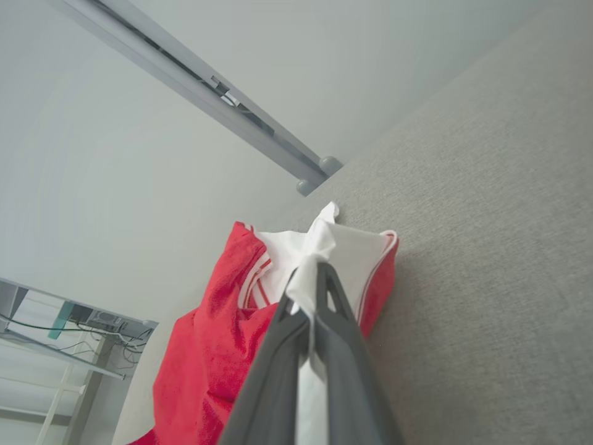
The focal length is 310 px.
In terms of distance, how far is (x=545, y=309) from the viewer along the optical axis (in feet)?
0.430

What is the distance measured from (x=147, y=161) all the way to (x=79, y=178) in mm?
178

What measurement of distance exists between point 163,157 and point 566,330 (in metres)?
0.691

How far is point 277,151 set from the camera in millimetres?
649

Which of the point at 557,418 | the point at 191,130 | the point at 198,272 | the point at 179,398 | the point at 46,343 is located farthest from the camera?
the point at 46,343

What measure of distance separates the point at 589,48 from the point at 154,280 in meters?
1.113

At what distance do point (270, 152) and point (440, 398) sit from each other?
1.866 ft

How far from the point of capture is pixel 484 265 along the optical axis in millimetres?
163

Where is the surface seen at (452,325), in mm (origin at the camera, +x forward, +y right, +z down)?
(159, 83, 55)

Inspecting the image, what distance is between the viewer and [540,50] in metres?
0.220

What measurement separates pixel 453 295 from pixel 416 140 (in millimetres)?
160

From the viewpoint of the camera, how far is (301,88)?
1.811 feet

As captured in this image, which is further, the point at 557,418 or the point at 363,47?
the point at 363,47

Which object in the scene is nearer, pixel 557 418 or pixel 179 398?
pixel 557 418

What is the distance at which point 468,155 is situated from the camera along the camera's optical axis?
215mm

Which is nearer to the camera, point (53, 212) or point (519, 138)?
point (519, 138)

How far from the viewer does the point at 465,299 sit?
0.529ft

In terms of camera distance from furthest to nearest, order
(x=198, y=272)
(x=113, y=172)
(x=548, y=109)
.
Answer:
(x=198, y=272), (x=113, y=172), (x=548, y=109)

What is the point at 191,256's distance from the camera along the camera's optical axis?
92.4 cm

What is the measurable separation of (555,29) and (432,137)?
121 mm

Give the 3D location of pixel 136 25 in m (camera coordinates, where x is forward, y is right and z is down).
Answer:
(0.481, -0.253, -0.311)

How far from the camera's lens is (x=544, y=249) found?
144 millimetres

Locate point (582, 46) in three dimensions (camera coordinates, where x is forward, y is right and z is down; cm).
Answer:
(19.1, 19.5, -12.0)
